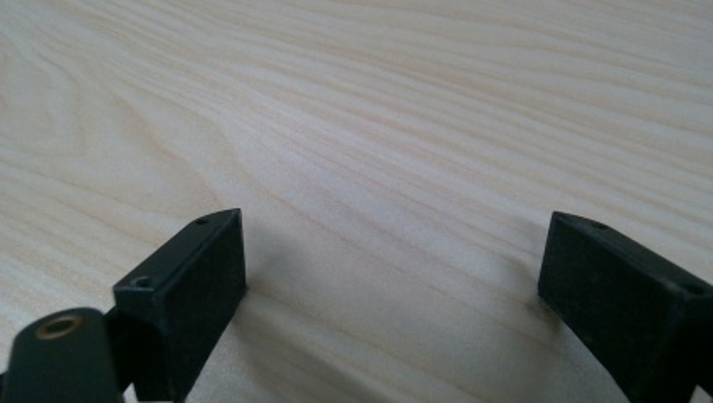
The point at x=421, y=52 closer than the point at x=496, y=136? Return a boolean.
false
Camera distance of the point at x=283, y=202 (inches)?
4.5 in
Distance of the point at x=426, y=91 from the lens (inches)?
5.3 in
